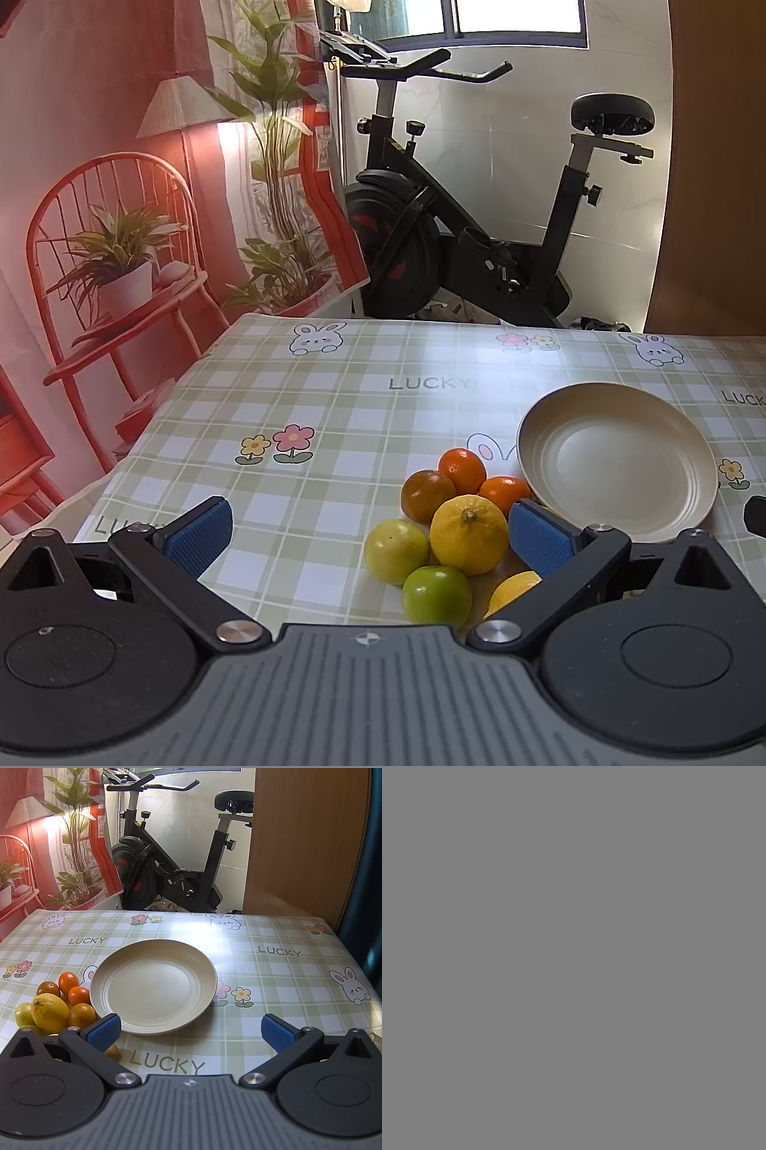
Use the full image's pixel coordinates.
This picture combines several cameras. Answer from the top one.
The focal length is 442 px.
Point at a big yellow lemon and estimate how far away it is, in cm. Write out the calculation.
Location: (468, 533)
Edges: (455, 568), (486, 498)
Span in pixels = √((486 - 455)² + (568 - 498)²) = 77 px
Physical span ≈ 4.9 cm
Distance = focal length × physical span / span in pixels = 442 × 4.9 / 77 = 28.1 cm
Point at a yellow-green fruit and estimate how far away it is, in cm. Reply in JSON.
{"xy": [396, 550], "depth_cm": 27.5}
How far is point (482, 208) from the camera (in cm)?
132.6
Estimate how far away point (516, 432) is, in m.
0.364
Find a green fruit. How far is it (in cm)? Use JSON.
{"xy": [436, 595], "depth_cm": 24.5}
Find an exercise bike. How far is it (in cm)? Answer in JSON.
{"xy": [466, 235], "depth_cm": 93.1}
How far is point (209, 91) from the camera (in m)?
0.741
